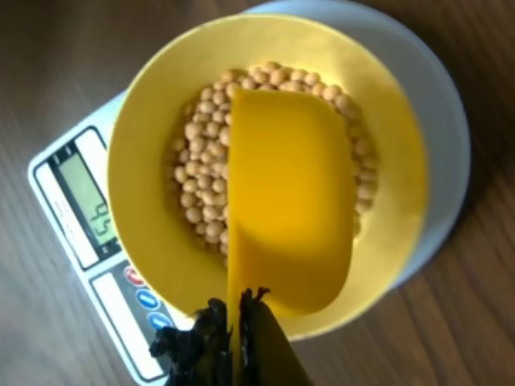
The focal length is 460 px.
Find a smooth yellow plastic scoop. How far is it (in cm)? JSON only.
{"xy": [289, 155], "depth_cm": 11.3}
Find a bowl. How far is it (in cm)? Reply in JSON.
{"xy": [245, 39], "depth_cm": 17.6}
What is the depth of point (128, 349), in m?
0.264
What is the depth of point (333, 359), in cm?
24.8
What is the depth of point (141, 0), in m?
0.259
